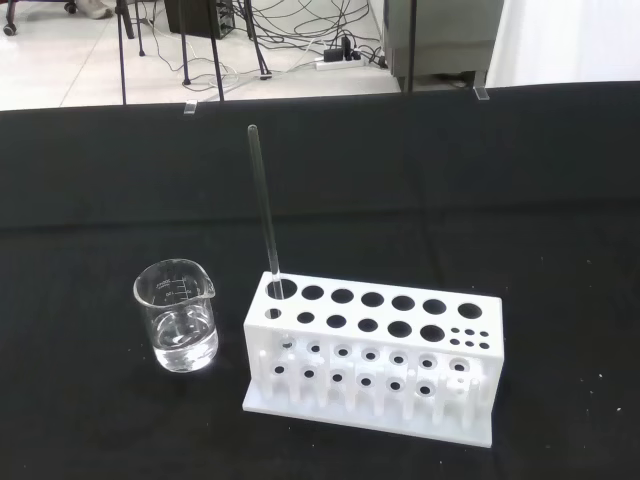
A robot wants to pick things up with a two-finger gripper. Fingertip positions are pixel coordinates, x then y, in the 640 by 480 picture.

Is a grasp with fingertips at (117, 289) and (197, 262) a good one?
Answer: No

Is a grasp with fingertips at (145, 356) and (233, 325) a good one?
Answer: No

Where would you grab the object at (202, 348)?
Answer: [[130, 317], [222, 292]]

